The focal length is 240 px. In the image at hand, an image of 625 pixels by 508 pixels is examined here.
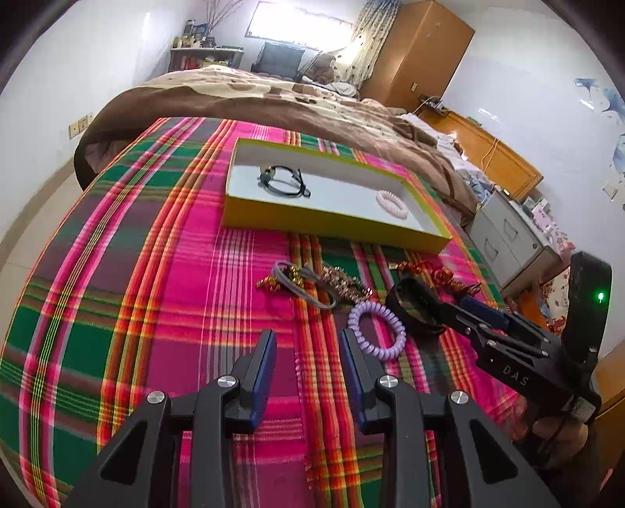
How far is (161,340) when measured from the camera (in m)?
0.127

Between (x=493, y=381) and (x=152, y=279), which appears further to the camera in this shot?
(x=493, y=381)

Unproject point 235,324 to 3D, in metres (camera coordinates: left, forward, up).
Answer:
(0.050, 0.154, -0.035)

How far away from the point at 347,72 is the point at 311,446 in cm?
312.6

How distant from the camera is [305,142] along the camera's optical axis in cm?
40.5

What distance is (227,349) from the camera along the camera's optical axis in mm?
140

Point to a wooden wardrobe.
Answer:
(418,51)

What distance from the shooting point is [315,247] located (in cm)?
22.6

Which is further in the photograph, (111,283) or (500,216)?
(500,216)

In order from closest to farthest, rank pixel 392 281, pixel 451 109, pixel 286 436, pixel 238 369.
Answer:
1. pixel 238 369
2. pixel 286 436
3. pixel 392 281
4. pixel 451 109

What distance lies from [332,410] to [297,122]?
81.1 cm

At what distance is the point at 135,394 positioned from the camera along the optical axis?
9.9 cm

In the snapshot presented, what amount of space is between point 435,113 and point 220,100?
6.659 feet

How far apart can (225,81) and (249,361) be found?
47.10 inches

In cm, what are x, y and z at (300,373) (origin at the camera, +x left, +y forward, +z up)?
(0.6, 14.6, -6.5)

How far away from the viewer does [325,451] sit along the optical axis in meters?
0.116

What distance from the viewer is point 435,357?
0.615 ft

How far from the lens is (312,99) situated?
36.74 inches
